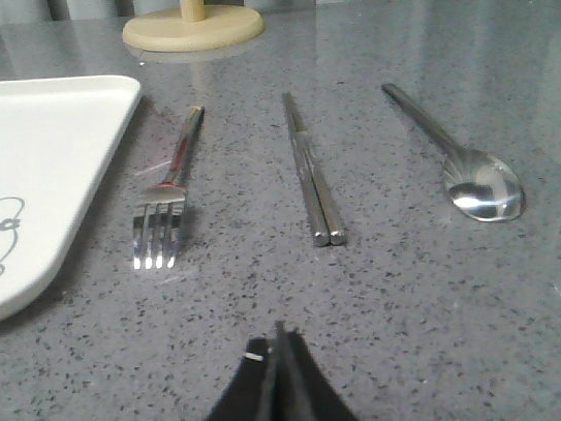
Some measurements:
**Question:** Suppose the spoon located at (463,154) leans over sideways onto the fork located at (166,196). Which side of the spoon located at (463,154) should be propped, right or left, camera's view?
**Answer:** Left

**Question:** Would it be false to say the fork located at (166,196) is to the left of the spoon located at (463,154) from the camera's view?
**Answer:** No

